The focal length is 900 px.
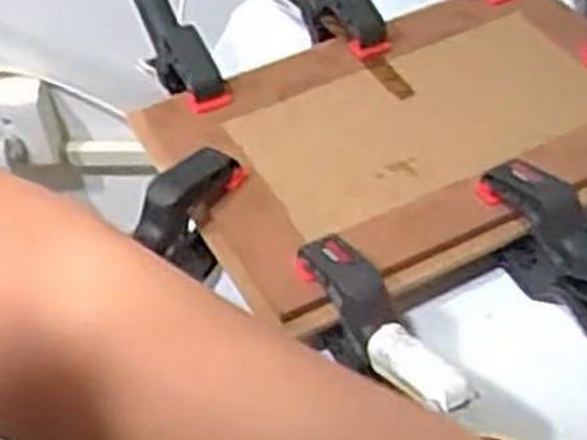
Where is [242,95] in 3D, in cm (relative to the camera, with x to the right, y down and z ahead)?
(-2.8, -6.7, 48.8)

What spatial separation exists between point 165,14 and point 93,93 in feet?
1.36

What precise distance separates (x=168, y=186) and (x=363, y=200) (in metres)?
0.09

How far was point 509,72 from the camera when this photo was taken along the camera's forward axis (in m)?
0.47

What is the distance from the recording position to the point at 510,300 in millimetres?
416

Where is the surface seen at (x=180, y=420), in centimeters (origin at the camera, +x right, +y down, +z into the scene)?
(-3.1, 5.5, 24.7)

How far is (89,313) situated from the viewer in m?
0.26

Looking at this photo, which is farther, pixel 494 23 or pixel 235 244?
pixel 494 23

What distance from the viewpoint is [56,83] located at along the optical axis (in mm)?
914

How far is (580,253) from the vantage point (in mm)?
371

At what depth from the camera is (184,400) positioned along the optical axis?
9.67 inches

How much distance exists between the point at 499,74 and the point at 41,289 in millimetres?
295

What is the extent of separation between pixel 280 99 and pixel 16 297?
0.24m

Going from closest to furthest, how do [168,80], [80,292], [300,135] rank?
[80,292]
[300,135]
[168,80]

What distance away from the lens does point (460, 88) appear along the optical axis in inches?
18.42

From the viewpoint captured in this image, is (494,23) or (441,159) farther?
(494,23)

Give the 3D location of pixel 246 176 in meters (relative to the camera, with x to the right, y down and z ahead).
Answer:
(-0.022, -0.021, 0.429)

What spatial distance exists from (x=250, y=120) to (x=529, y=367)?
0.19 metres

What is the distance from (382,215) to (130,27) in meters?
0.49

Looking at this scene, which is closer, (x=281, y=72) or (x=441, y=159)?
(x=441, y=159)

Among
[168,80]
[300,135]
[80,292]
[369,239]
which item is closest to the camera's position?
[80,292]

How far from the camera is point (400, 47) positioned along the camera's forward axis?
0.50 metres

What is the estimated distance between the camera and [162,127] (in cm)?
47.7
